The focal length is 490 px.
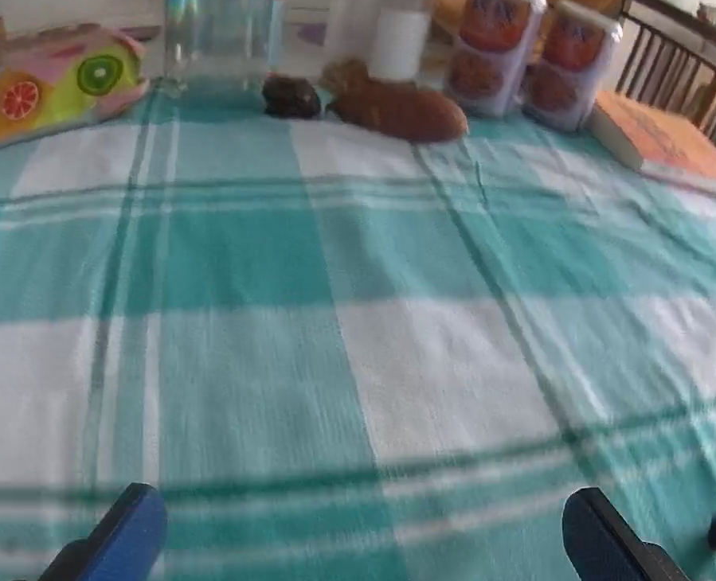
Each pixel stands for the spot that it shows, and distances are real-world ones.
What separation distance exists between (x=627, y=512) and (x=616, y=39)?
392 mm

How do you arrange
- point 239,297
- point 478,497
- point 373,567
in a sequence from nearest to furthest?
point 373,567
point 478,497
point 239,297

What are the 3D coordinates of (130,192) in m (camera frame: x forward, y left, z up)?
(0.248, 0.125, 0.057)

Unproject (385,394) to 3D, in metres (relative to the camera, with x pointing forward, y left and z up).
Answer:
(0.181, -0.010, -0.039)

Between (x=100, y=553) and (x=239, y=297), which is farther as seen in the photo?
(x=239, y=297)

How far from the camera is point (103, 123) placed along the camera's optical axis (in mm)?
301

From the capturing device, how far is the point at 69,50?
296mm

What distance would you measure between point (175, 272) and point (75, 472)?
10.0cm

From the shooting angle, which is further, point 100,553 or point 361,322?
point 361,322

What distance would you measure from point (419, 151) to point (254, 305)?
178 millimetres

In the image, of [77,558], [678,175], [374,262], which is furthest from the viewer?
[678,175]

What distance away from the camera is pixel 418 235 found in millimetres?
255

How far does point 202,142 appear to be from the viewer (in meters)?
0.295

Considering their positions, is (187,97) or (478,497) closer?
(478,497)

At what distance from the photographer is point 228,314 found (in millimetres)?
197

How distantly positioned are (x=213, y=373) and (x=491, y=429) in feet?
0.352

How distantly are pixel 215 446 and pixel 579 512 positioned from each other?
0.378 ft

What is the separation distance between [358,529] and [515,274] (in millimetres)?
159

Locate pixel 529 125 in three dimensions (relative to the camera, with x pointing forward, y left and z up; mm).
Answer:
(413, -154, 154)

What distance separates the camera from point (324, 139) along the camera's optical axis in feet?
1.033

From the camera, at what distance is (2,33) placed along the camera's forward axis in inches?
70.83

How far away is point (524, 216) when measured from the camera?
293 millimetres

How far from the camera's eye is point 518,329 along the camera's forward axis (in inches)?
8.61
